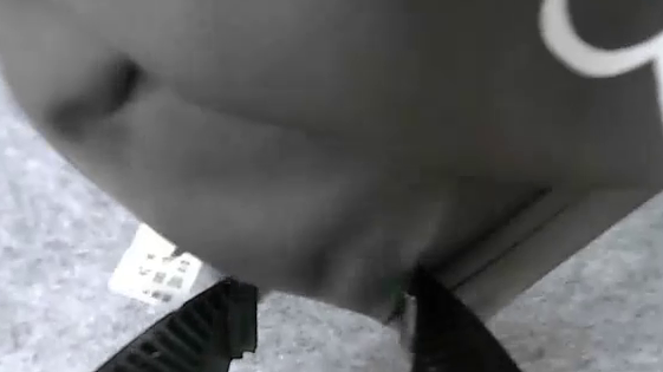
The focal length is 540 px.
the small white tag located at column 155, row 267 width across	17 millimeters
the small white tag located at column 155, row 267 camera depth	118 millimeters
